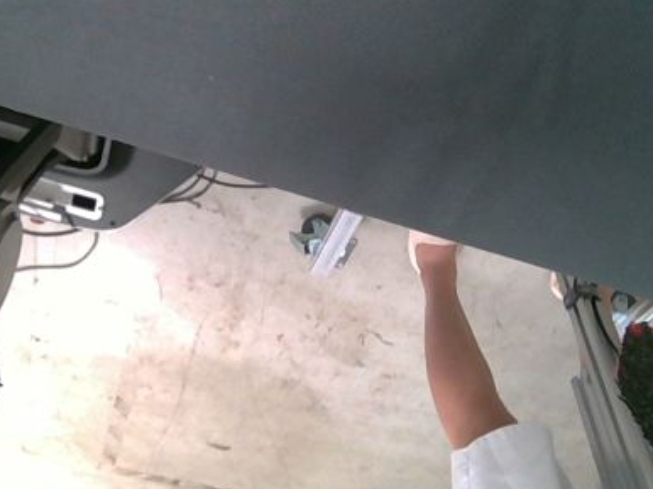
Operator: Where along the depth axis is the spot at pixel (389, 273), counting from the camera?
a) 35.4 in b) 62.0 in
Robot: b
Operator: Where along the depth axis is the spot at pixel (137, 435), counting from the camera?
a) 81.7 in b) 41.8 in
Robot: a
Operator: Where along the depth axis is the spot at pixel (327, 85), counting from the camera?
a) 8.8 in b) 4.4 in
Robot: a
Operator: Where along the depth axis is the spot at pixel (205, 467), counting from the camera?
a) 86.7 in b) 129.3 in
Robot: a
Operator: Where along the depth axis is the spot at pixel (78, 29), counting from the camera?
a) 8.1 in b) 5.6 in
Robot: a
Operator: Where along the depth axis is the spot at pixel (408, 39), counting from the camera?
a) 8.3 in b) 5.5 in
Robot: a
